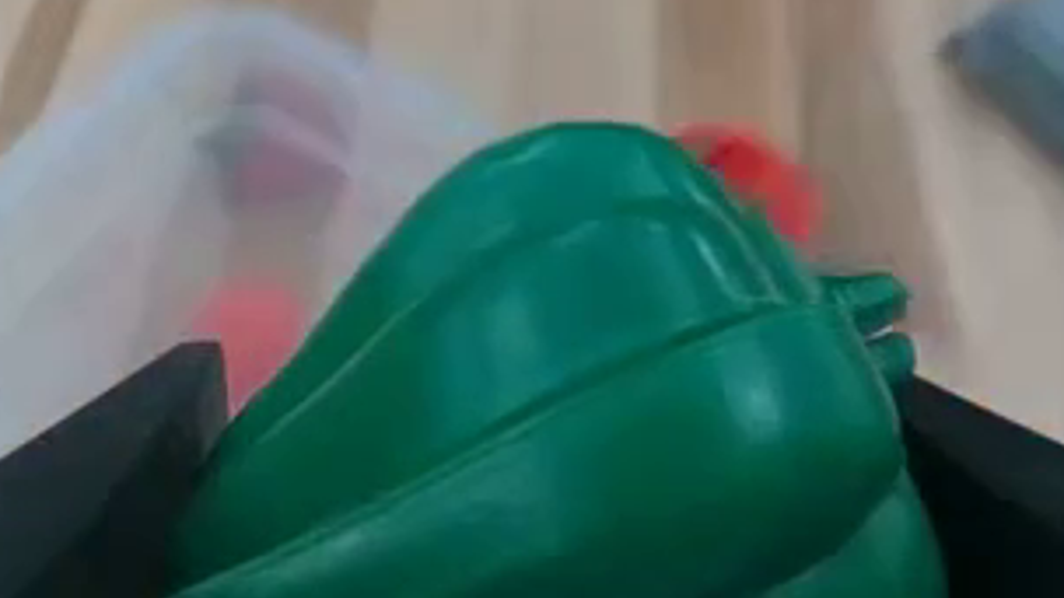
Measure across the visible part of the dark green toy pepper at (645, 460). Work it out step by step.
Real size ≈ 4.9 cm
Edge pixels: (208, 469), (901, 456)
Apparent size = √((901 - 208)² + (469 - 456)²) = 693 px
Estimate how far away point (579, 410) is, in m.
0.07
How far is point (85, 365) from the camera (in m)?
0.28
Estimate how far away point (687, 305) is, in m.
0.07
